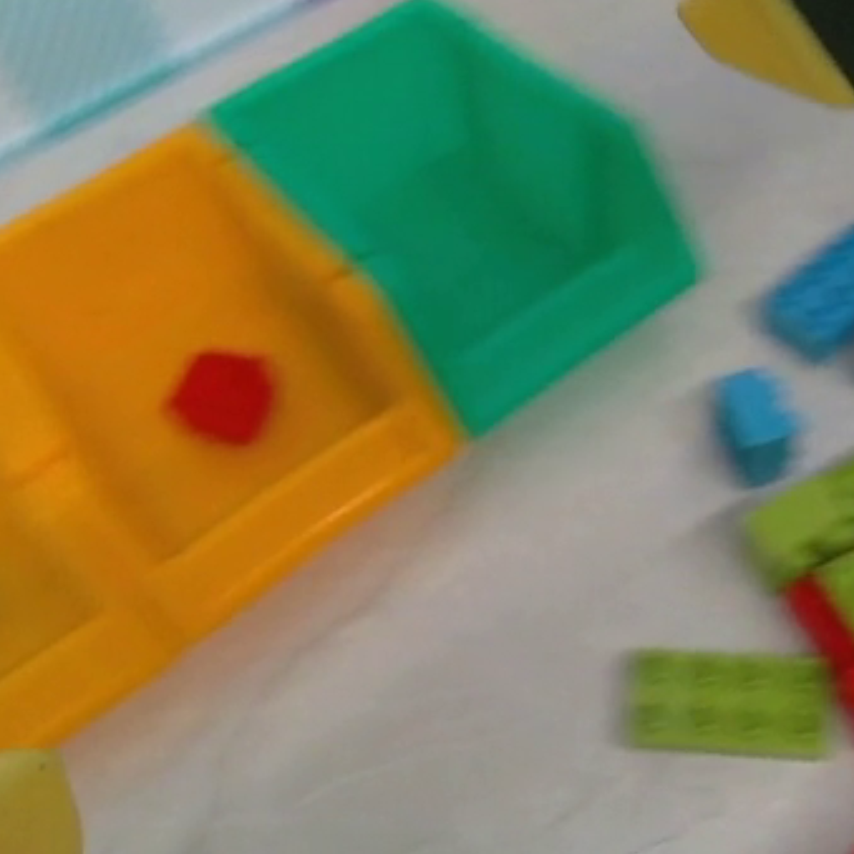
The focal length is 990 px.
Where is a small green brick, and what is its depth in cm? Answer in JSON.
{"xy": [751, 704], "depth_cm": 32.0}
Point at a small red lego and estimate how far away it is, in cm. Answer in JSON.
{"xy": [225, 394], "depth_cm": 39.7}
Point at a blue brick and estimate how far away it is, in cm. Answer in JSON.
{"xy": [822, 301], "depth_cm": 39.7}
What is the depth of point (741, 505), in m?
0.370
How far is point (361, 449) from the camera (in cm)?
35.0
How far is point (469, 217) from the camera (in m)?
0.466
